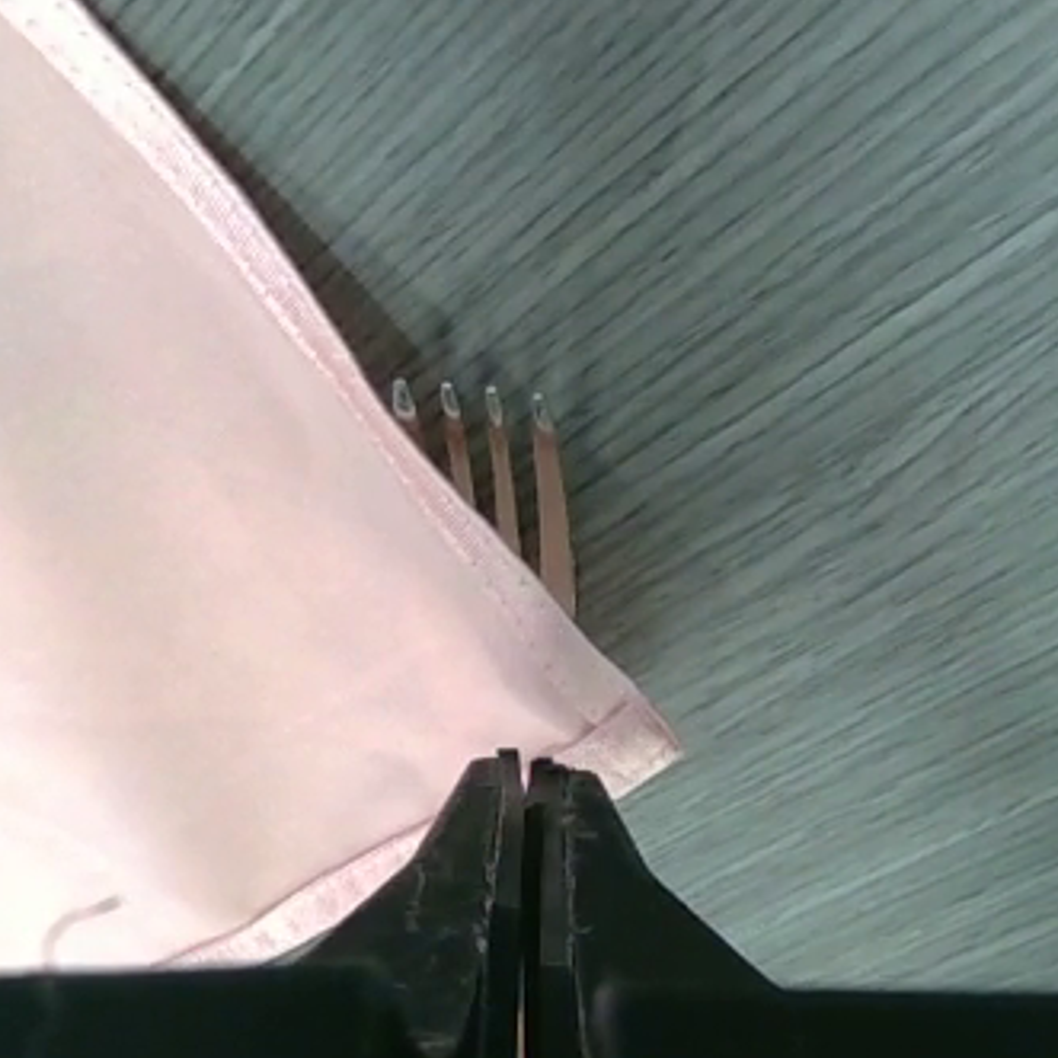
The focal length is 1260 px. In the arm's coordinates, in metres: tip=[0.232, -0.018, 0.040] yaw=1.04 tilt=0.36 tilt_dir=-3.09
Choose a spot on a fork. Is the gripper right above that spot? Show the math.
Fork: pixel (548, 477)
Spot straight below the gripper: (574, 698)
Error right in the picture ≈ -0.004 m
Error up in the picture ≈ 0.029 m
Picture right, in the arm's axes = (cos(yaw), sin(yaw)) = (cos(1.04), sin(1.04)) = (0.506, 0.862)
Picture up, in the arm's axes = (-sin(yaw), cos(yaw)) = (-0.862, 0.506)
Move = error right · picture right + error up · picture up = -0.004 · (0.506, 0.862) + 0.029 · (-0.862, 0.506) = (-0.027, 0.011) m
Target = tip + move = (0.232, -0.018) + (-0.027, 0.011) = (0.205, -0.007) m
Distance to move = √((-0.027)² + 0.011²) = 0.029 m
Lined up (within 0.02 m)? 0.029 ≥ 0.02, so no
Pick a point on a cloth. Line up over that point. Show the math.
Cloth: pixel (17, 605)
Spot straight below the gripper: (574, 698)
Error right in the picture ≈ -0.088 m
Error up in the picture ≈ -0.003 m
Picture right, in the arm's axes = (cos(yaw), sin(yaw)) = (cos(1.04), sin(1.04)) = (0.506, 0.862)
Picture up, in the arm's axes = (-sin(yaw), cos(yaw)) = (-0.862, 0.506)
Move = error right · picture right + error up · picture up = -0.088 · (0.506, 0.862) + (-0.003) · (-0.862, 0.506) = (-0.042, -0.077) m
Target = tip + move = (0.232, -0.018) + (-0.042, -0.077) = (0.190, -0.095) m
Distance to move = √((-0.042)² + (-0.077)²) = 0.088 m
Lined up before moving (within 0.02 m)? 0.088 ≥ 0.02, so no
